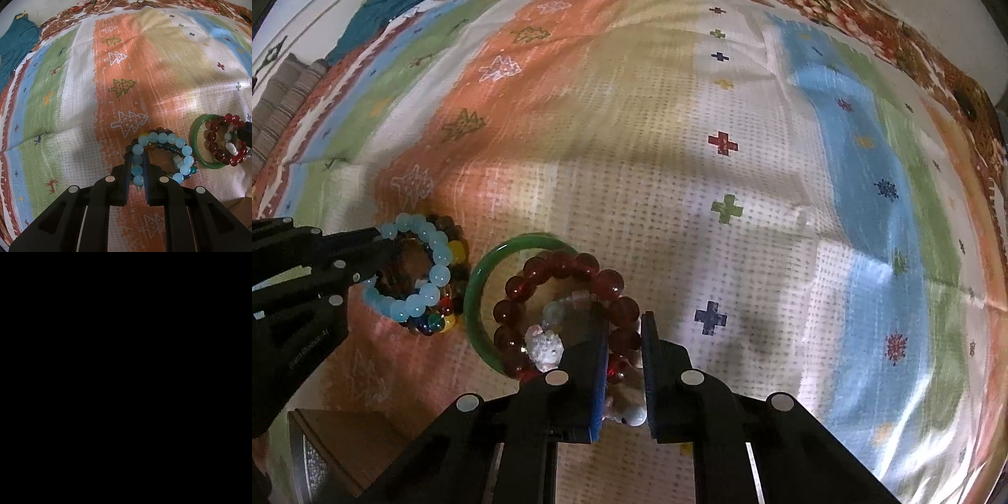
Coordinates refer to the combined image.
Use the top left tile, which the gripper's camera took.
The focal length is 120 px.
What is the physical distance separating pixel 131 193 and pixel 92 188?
7.0 centimetres

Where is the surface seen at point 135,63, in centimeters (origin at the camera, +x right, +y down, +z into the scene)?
(1.4, -10.6, 18.0)

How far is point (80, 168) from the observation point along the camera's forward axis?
0.451 ft

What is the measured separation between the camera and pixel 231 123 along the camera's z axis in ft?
0.361

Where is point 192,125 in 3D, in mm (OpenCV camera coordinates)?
(83, -1, 134)

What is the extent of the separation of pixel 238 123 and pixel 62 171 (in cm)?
24.3

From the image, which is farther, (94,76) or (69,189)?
(94,76)

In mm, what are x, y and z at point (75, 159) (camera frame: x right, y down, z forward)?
(-66, 43, 141)

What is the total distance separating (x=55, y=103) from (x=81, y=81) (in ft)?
0.200

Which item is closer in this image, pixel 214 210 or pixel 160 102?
pixel 214 210

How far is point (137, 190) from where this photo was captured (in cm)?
12.2

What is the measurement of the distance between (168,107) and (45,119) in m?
0.195

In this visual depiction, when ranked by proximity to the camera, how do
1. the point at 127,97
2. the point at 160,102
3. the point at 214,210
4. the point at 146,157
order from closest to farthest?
the point at 214,210 → the point at 146,157 → the point at 160,102 → the point at 127,97

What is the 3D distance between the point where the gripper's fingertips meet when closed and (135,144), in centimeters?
1.6

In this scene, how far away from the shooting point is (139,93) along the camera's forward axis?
159 millimetres

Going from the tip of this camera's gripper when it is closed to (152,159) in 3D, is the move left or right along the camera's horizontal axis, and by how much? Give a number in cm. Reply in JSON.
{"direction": "right", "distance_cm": 1.9}

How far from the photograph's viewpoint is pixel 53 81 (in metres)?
0.205

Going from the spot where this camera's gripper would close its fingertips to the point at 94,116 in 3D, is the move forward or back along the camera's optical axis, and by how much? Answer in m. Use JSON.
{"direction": "forward", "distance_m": 0.020}

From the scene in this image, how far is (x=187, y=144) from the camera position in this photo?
0.426 ft

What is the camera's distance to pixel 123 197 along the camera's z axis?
0.212 ft

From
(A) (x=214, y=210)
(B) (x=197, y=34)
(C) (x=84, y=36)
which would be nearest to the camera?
(A) (x=214, y=210)

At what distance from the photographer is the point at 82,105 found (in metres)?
0.171

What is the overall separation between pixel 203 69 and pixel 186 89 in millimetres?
69

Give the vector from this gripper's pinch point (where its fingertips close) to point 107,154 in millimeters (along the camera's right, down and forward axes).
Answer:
(-34, -3, 10)

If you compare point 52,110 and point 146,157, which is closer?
point 146,157

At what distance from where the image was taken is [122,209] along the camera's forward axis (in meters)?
0.114
